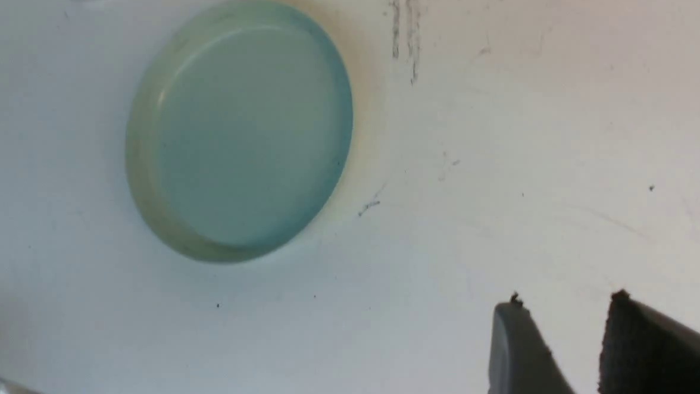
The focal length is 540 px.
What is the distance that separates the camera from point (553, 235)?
0.315 meters

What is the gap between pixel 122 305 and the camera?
0.425m

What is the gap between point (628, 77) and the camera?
0.314 meters

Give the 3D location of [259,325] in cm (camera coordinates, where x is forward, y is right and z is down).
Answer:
(37.7, -6.4, 9.0)

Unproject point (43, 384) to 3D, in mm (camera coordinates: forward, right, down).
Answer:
(443, -251, 154)

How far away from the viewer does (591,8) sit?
12.90 inches

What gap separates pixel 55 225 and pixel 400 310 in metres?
0.314

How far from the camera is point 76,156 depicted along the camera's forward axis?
469mm

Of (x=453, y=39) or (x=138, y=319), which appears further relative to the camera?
(x=138, y=319)

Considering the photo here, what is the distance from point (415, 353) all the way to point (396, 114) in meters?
0.156

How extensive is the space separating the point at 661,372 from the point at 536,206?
0.798 ft

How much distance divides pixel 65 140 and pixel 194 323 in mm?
211

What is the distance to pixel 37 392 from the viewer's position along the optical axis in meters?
0.445

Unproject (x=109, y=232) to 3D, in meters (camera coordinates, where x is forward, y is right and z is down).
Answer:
(0.442, -0.195, 0.029)

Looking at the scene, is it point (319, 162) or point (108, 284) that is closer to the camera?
point (319, 162)

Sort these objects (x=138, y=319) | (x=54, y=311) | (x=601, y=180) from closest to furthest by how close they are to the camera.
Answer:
1. (x=601, y=180)
2. (x=138, y=319)
3. (x=54, y=311)

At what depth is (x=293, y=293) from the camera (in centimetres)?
37.1

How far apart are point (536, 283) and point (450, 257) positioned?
0.053 m

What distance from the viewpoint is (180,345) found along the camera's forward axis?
39.9 cm

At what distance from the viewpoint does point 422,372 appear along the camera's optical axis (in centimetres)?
32.9

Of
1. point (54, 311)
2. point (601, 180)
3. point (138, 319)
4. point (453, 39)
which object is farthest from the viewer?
point (54, 311)

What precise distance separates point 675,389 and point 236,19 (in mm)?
404

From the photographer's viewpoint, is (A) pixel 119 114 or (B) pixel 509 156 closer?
(B) pixel 509 156
